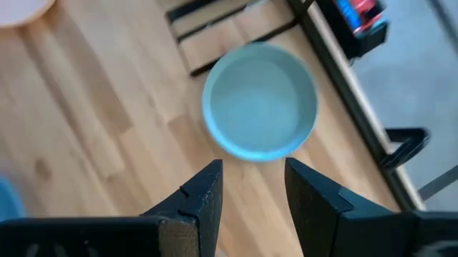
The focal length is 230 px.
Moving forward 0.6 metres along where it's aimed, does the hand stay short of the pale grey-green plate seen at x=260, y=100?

no

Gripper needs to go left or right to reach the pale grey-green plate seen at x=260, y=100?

right

